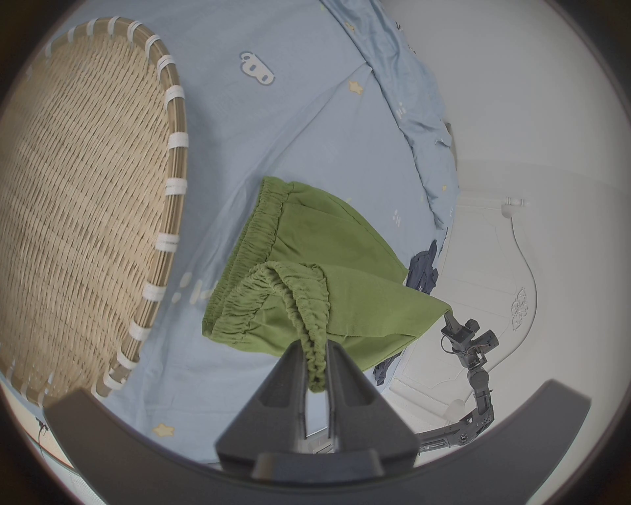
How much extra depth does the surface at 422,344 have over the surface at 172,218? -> 72.4 cm
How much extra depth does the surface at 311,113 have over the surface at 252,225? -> 3.0 cm
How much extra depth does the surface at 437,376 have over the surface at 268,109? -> 50.6 cm
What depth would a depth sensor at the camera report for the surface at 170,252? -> 7.3 cm
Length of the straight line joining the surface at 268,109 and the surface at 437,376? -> 119.9 cm
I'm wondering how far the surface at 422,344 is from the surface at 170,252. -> 112.4 cm
